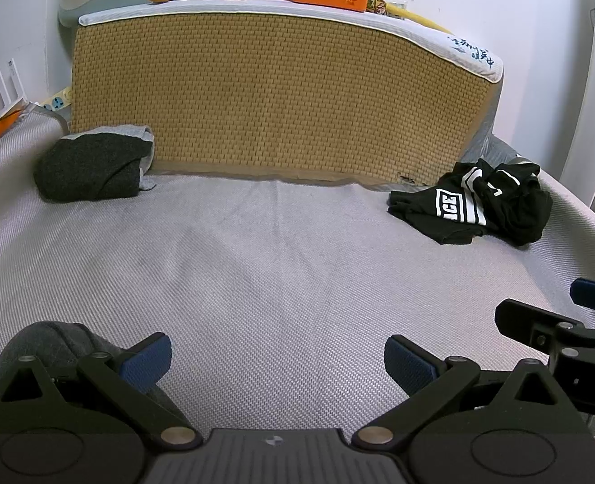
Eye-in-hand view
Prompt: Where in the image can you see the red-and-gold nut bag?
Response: I can't tell, because I don't see any red-and-gold nut bag.

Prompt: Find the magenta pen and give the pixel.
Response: I can't answer that: there isn't a magenta pen in the photo.

